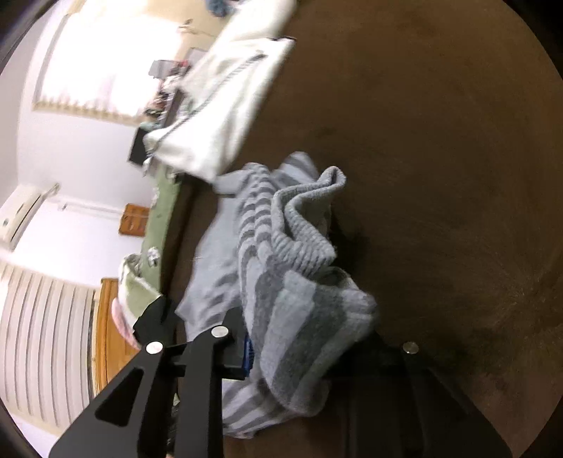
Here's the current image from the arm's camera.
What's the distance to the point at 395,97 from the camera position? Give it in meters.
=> ~0.15 m
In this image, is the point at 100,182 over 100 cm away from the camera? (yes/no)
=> Yes
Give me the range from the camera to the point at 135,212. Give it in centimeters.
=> ~191 cm
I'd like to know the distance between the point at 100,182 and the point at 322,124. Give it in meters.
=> ~2.31 m
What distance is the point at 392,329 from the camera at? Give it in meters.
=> ~0.13 m
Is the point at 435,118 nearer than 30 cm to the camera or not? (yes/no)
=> Yes
